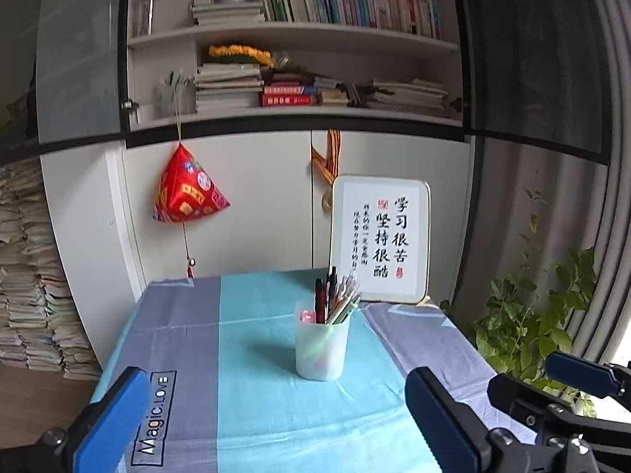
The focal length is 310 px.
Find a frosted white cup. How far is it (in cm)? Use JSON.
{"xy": [321, 345], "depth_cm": 38.0}
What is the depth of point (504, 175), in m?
0.744
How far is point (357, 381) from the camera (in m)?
0.405
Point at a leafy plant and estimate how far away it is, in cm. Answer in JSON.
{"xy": [520, 331], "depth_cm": 55.5}
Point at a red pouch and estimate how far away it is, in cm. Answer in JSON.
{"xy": [187, 195], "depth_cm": 68.1}
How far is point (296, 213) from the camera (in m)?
0.867
